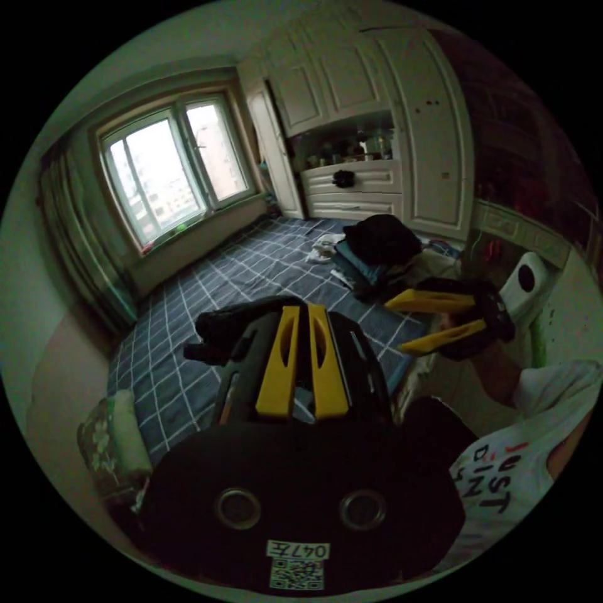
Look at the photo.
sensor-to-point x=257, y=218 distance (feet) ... 6.7
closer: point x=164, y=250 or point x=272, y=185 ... point x=164, y=250
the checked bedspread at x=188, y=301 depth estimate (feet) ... 3.9
